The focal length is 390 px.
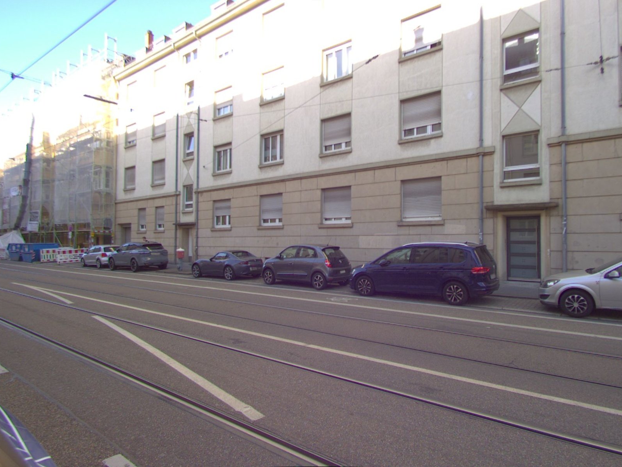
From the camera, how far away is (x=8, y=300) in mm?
10095

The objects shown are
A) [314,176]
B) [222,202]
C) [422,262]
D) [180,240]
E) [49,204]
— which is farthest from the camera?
[49,204]

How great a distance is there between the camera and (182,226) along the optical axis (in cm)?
2517

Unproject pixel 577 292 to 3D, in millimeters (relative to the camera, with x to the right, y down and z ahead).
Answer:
(5920, 1284, 8503)

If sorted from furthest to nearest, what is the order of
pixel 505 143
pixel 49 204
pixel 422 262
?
pixel 49 204
pixel 505 143
pixel 422 262

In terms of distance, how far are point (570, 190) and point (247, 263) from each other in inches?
470

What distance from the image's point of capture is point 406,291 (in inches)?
437

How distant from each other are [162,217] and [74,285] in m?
13.6

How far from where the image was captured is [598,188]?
451 inches

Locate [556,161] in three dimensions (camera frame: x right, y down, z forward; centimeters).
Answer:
(782, -223, 1217)

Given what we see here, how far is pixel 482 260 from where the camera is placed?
10.0 meters

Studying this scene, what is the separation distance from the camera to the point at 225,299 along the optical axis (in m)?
10.7

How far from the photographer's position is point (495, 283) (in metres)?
10.3

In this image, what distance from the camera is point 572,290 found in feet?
28.9

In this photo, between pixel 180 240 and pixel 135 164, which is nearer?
pixel 180 240

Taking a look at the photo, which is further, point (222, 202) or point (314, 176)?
point (222, 202)

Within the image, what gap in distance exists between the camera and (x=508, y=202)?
13073 mm

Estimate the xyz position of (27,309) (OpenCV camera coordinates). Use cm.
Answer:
(-634, 164, 882)

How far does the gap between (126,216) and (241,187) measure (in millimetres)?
13438

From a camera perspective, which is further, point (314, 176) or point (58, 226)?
point (58, 226)

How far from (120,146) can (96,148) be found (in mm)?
1752

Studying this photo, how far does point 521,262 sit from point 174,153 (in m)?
21.9

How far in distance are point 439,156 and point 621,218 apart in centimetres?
591
